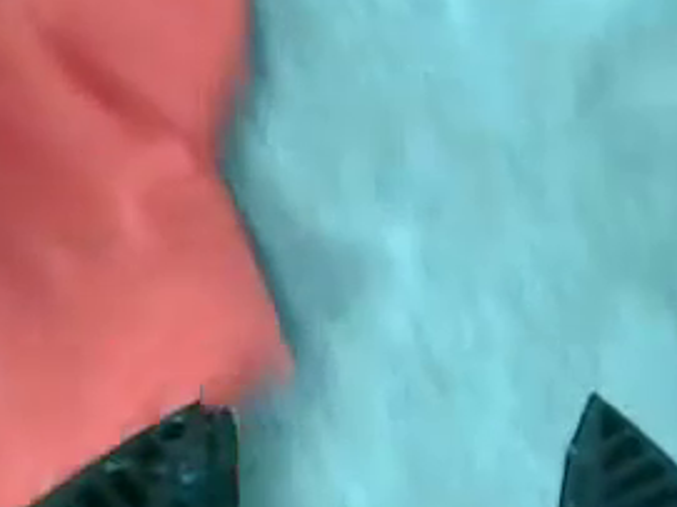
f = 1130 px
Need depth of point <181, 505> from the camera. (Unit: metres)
About 0.116m.
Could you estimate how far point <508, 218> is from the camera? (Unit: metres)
About 0.213m.
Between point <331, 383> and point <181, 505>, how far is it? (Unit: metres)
About 0.106m.
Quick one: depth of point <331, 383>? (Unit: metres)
About 0.220m.
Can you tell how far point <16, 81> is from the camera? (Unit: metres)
About 0.198m.
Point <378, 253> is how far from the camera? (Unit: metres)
About 0.214m.
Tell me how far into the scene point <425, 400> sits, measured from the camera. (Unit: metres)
About 0.222m.
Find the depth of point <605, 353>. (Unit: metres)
About 0.220m.
